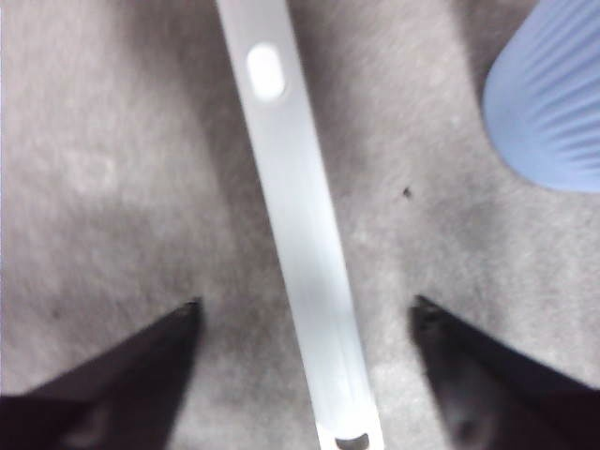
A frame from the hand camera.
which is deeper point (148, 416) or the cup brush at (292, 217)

The cup brush at (292, 217).

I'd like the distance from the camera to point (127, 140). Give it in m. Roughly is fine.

0.14 meters.

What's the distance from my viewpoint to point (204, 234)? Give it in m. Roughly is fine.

0.14 meters.

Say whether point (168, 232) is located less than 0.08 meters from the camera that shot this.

No.

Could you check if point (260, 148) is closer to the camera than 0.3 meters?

Yes.

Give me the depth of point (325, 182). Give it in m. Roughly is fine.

0.13 meters.

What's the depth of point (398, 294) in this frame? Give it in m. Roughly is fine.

0.14 meters.

